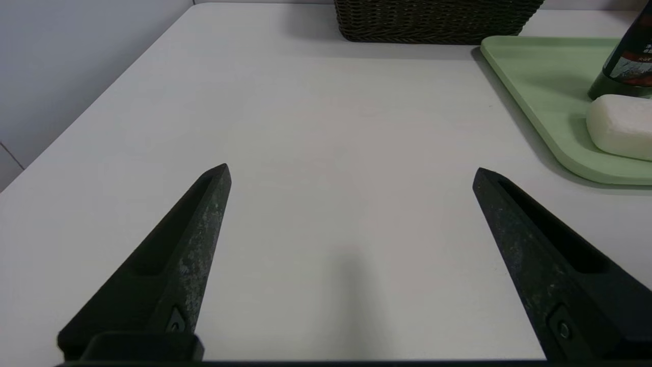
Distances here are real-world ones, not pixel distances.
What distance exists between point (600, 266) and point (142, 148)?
301 millimetres

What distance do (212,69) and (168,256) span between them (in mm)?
351

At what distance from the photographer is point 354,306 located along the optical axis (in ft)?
0.58

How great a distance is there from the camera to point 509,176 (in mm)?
253

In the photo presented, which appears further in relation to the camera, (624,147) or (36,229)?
(624,147)

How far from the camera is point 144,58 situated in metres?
0.40

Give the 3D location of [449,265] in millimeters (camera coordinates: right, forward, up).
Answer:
(74, 196, -48)

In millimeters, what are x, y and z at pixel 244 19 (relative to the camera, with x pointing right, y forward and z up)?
(-125, 501, 256)

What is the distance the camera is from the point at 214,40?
17.43 inches

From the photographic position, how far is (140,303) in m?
0.07

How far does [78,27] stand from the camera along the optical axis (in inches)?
13.53

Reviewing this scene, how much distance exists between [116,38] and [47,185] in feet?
0.79

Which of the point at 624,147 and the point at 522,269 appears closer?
the point at 522,269

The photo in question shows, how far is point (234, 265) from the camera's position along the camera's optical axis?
196 mm

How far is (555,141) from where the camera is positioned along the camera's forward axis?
264 millimetres

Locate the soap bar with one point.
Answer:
[619, 125]

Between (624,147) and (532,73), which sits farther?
(532,73)

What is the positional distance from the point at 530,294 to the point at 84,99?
0.43m
